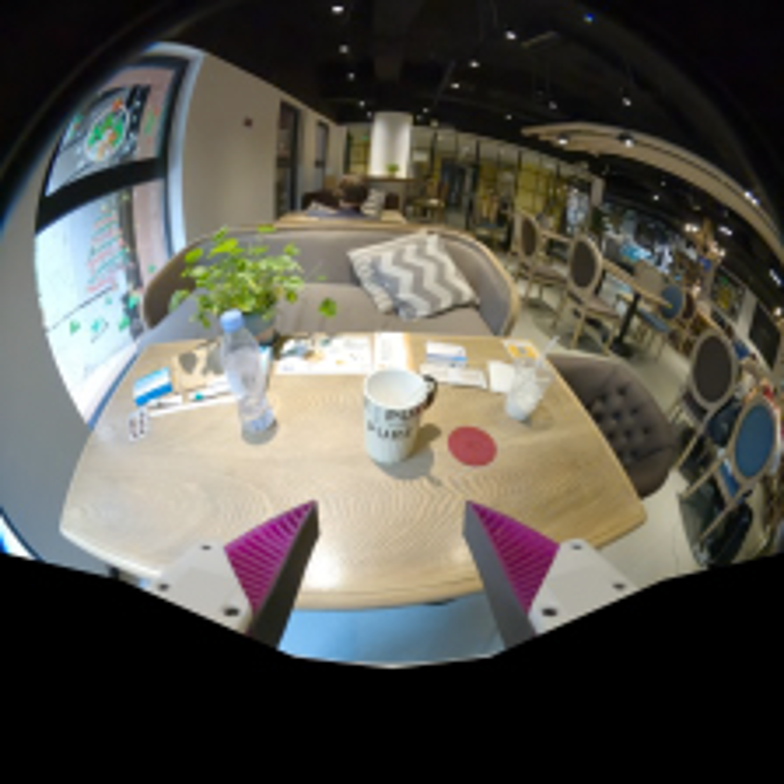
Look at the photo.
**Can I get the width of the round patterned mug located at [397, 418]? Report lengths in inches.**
Close to 3.0 inches.

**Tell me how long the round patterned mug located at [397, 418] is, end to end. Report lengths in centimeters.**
13.4 centimeters or so.

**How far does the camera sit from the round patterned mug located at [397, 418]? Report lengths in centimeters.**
Approximately 40.5 centimeters.

